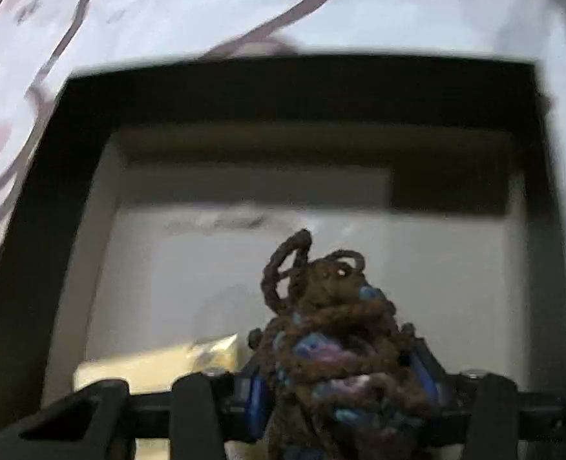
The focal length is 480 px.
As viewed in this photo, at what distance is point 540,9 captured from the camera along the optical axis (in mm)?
243

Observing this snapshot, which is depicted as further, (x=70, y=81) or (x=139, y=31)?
(x=139, y=31)

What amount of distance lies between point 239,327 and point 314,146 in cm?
8.7

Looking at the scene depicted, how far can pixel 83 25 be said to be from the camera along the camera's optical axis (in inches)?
12.92

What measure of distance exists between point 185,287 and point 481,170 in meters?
0.14

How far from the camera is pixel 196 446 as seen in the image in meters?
0.07

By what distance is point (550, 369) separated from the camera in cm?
12.2

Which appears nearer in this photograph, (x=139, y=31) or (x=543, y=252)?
(x=543, y=252)

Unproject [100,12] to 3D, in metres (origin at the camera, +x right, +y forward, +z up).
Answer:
(-0.147, 0.330, 0.167)

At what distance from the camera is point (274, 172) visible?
0.23 meters

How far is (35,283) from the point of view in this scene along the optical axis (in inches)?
7.39

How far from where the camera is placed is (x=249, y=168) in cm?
23.1

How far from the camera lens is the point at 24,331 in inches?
7.09

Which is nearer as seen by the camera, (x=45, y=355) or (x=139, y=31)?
(x=45, y=355)

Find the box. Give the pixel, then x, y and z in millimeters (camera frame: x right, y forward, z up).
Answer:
[79, 188], at (-97, 212, 19)

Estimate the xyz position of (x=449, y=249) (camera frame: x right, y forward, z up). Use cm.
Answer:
(7.0, 19.5, -0.8)

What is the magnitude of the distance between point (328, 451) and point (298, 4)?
10.33 inches

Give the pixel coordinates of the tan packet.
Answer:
(157,361)

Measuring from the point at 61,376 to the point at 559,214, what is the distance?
0.21 m
